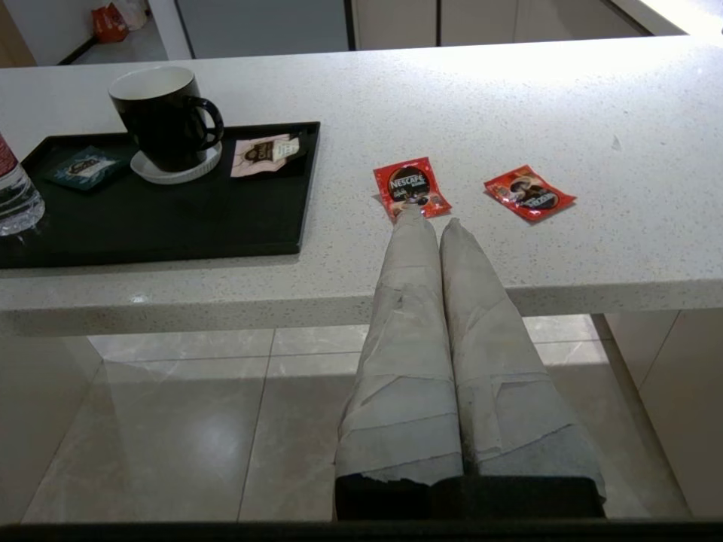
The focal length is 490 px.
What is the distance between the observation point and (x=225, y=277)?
1.490ft

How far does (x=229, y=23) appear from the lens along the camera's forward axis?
190.3 centimetres

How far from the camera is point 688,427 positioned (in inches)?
37.70

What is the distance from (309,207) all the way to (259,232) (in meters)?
0.064

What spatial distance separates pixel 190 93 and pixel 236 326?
0.266 meters

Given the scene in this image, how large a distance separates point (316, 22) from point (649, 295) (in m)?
1.839

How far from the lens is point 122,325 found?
0.455 m

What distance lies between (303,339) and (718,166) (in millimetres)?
1173

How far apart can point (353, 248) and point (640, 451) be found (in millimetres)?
1079

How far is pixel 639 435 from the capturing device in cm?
116.9

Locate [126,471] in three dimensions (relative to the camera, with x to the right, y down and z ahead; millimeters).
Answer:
(-585, 502, 1249)

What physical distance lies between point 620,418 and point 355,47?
5.527 feet

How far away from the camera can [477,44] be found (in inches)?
77.46

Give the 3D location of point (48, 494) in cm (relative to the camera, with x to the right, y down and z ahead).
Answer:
(-75.8, 54.6, 122.7)

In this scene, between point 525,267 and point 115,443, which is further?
point 115,443

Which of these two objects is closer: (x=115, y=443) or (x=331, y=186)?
(x=331, y=186)

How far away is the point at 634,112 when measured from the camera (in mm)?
617

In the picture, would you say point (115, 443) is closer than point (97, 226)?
No

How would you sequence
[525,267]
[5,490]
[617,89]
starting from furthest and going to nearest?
[5,490], [617,89], [525,267]

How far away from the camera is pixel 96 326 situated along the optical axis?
45.8 cm

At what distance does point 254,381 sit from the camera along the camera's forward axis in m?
1.398

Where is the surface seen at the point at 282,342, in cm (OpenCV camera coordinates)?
(-23.1, 21.6, 148.1)

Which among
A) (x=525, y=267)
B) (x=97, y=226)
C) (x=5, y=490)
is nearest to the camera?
(x=525, y=267)
